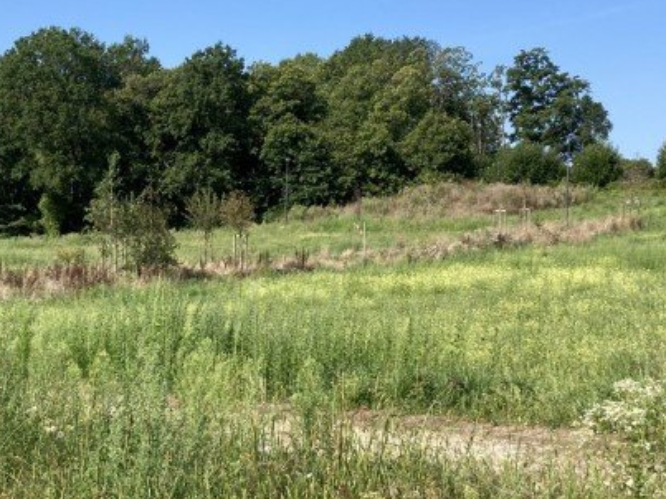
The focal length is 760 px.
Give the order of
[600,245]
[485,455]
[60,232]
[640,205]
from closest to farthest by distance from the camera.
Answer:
[485,455] → [600,245] → [640,205] → [60,232]

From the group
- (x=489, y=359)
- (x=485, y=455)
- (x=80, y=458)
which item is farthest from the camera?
(x=489, y=359)

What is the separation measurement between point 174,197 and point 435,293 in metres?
45.8

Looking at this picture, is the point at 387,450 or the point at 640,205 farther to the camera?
the point at 640,205

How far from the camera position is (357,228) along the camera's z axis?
3966 centimetres

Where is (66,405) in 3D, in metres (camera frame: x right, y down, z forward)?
(-2.03, 1.19, 5.50)

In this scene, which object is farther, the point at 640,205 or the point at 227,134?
the point at 227,134

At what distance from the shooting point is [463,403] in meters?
7.73

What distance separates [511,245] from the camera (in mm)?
27305

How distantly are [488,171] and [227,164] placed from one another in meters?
22.3

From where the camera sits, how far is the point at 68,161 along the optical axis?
56137 mm

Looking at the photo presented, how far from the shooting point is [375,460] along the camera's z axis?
4881 mm

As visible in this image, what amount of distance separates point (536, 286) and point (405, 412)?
30.9 ft

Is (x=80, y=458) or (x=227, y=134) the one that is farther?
(x=227, y=134)

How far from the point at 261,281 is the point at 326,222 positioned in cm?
2636

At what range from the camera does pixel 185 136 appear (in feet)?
202

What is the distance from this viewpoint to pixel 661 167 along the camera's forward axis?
2479 inches

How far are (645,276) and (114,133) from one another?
50.1 meters

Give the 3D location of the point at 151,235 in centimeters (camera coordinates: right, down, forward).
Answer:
(-483, -37, 1958)

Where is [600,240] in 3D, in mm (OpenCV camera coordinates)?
(9117, -270, 27498)

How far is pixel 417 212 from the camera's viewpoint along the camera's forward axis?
4597cm

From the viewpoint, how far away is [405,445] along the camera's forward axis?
5.08 meters

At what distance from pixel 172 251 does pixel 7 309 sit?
7.48 metres
